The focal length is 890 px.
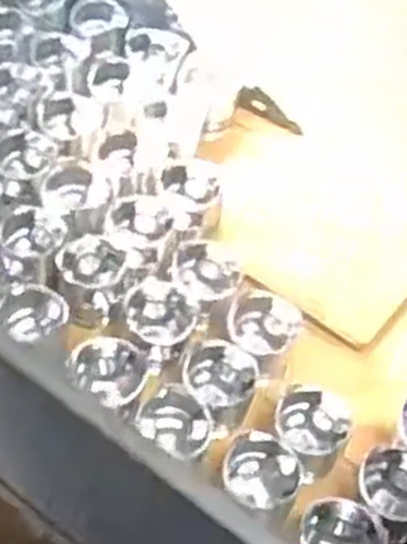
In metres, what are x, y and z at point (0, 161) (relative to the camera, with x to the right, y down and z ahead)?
(-0.284, -0.154, 1.249)

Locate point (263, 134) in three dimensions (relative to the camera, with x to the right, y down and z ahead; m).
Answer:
(0.090, -0.210, 1.433)

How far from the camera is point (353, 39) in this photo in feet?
4.226

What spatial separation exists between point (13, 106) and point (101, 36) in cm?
19.3

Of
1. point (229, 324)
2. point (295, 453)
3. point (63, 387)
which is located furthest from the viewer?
point (229, 324)

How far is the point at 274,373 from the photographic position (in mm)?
1140

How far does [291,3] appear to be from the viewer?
1.300 metres

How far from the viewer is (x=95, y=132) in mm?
1297

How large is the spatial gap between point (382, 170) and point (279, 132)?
0.547ft

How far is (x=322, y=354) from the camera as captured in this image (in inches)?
45.67

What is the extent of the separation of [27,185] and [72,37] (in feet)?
1.003

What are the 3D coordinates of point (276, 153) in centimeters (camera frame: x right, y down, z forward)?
(11.0, -18.1, 143.6)

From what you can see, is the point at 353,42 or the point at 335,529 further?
the point at 353,42

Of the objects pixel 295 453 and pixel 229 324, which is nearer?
pixel 295 453

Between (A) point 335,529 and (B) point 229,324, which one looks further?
(B) point 229,324

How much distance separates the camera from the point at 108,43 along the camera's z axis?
1.401m

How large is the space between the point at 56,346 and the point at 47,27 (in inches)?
22.16

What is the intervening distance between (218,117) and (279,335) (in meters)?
0.408

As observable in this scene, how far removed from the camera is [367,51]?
1.286 m

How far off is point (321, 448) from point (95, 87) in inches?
25.20

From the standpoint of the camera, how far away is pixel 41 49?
1.389m

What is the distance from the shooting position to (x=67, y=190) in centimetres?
122.6

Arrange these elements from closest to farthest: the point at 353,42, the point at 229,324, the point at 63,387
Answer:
the point at 63,387, the point at 229,324, the point at 353,42
